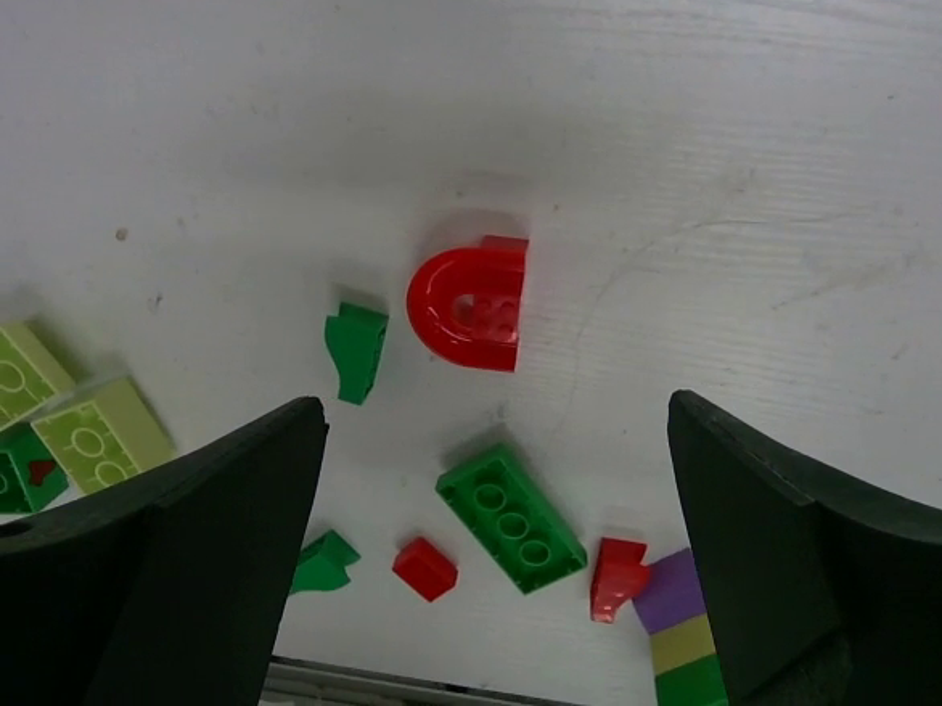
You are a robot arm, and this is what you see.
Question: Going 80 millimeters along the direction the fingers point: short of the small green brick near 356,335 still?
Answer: No.

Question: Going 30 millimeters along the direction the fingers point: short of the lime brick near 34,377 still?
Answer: Yes.

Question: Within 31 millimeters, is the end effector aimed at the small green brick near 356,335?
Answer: No.

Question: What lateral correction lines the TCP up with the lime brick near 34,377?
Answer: 173 millimeters left.

